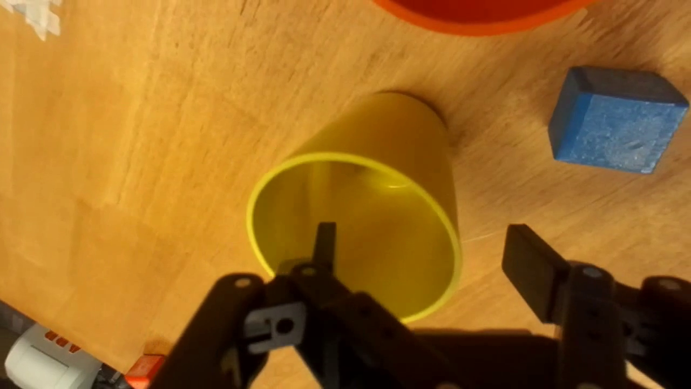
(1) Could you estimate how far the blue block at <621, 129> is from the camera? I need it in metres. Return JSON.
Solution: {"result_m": 0.14}
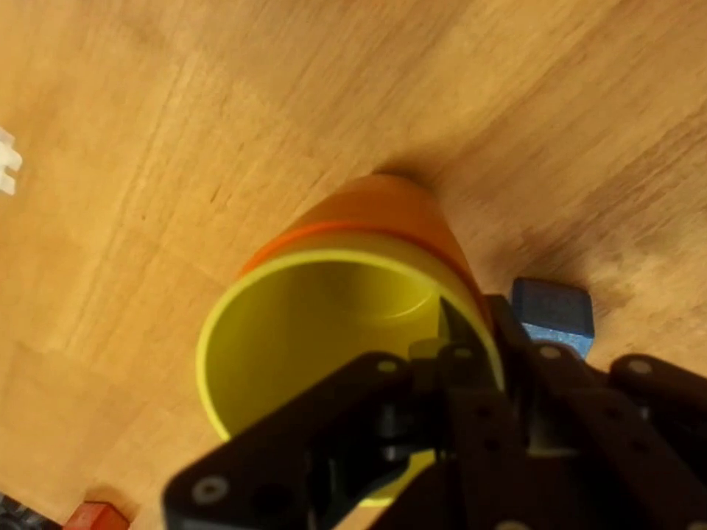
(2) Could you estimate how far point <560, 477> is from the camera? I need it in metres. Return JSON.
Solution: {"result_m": 0.09}
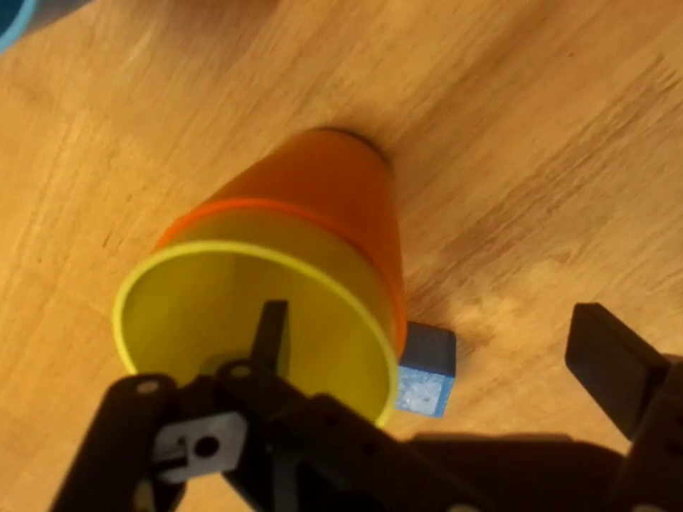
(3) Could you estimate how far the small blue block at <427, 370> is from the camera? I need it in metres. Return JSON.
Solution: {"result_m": 0.23}
